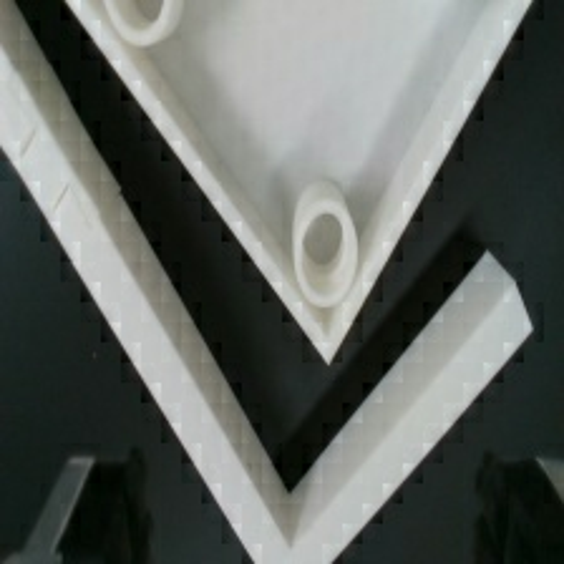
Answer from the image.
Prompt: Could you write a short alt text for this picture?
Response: A white tray-like part with round hollow posts points its corner into a separate white V-shaped piece on a dark background.

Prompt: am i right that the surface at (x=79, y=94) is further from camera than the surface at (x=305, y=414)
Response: No.

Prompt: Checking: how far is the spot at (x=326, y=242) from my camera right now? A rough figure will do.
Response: Roughly 0.23 m from the viewpoint.

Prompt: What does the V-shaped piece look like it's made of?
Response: It looks like it's made of white plastic.

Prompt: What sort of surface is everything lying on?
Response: A plain, dark, nearly black surface.

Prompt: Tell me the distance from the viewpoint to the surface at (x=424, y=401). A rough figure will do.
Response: I'd say 0.22 m.

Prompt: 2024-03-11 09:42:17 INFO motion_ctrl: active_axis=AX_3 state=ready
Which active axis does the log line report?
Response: The log line reports AX_3 as the active axis.

